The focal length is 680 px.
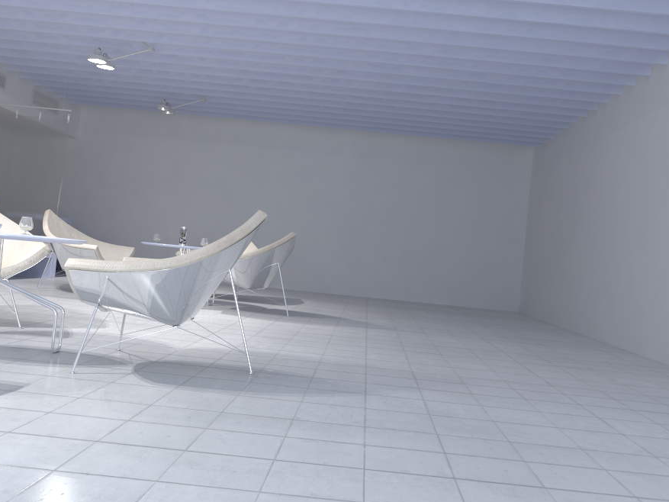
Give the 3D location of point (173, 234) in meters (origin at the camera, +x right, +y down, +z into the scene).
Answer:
(-2.47, -0.25, 10.49)

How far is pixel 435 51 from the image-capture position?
6.04 meters

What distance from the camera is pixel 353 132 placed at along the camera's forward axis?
10376 mm

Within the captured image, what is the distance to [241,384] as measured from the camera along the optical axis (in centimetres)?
287

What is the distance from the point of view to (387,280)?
33.9 ft

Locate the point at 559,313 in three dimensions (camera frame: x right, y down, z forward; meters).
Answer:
(2.71, 0.75, 8.06)

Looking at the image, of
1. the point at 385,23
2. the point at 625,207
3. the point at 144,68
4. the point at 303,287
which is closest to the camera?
the point at 385,23

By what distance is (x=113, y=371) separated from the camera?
2.90 meters

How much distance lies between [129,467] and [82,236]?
5449 mm

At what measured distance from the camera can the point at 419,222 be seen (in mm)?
10306

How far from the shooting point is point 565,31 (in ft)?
17.3

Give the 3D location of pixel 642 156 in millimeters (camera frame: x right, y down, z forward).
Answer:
(2754, -849, 5956)

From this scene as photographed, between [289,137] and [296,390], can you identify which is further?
[289,137]

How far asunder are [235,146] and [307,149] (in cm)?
111

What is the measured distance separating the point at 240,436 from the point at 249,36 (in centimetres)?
477

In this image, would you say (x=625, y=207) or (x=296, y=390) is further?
(x=625, y=207)

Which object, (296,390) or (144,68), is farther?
(144,68)

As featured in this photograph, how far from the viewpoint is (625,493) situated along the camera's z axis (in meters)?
1.87

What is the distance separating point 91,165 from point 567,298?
728cm

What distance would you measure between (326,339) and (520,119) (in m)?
5.00

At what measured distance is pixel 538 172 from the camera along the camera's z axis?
980 cm

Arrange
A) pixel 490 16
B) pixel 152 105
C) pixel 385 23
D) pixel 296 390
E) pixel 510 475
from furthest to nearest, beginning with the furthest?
pixel 152 105, pixel 385 23, pixel 490 16, pixel 296 390, pixel 510 475

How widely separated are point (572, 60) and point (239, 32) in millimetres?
3006
